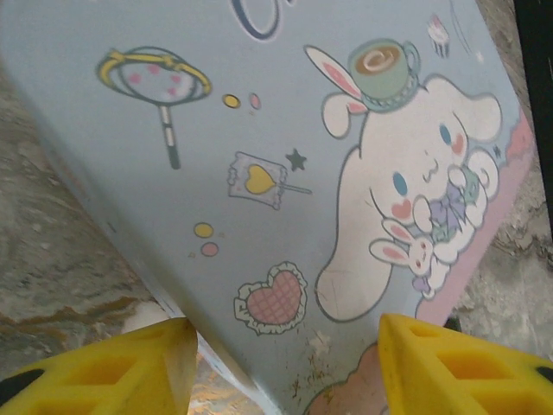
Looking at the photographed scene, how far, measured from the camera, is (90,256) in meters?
0.125

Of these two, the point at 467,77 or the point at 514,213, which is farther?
the point at 514,213

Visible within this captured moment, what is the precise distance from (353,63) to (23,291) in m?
0.131

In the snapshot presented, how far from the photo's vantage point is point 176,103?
0.230 ft

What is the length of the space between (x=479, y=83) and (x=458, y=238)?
6.8 centimetres

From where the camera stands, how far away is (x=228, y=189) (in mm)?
74

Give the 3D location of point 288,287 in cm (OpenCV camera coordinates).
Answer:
(0.2, 1.9, 8.0)

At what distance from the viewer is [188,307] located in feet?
0.238

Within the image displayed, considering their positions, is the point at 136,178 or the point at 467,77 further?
the point at 467,77

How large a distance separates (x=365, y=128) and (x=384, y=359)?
64 mm

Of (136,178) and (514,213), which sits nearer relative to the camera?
(136,178)

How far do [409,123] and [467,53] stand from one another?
0.054 metres

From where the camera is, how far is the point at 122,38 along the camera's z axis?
0.216ft

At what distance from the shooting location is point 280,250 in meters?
0.080

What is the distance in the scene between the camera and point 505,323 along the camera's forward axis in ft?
0.875

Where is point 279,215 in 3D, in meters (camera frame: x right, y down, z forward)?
(0.000, 0.002, 0.081)

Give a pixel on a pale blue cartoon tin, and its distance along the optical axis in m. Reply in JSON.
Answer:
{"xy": [259, 156], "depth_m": 0.080}

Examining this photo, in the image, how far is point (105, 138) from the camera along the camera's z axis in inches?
2.47
